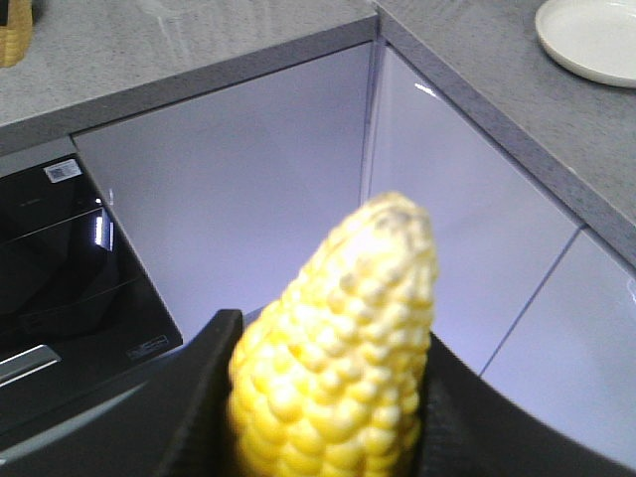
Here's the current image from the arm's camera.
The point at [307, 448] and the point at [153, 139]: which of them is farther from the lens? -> The point at [153, 139].
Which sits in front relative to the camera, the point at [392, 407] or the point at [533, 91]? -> The point at [392, 407].
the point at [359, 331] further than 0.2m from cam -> No.
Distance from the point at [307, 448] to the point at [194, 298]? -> 1.121m.
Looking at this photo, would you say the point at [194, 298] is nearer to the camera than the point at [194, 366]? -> No.
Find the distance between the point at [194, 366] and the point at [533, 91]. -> 0.621m.
